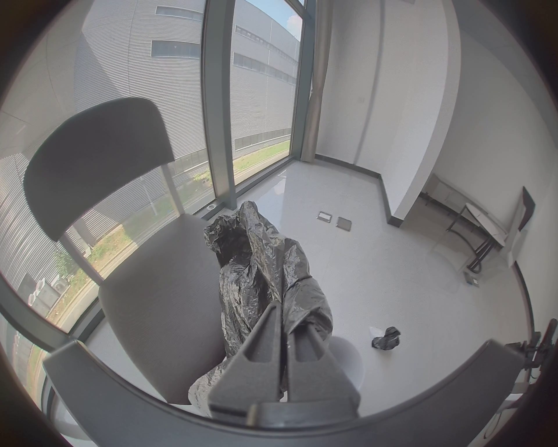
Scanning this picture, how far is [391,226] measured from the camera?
84.5 cm

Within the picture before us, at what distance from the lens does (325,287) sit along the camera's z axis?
630 mm
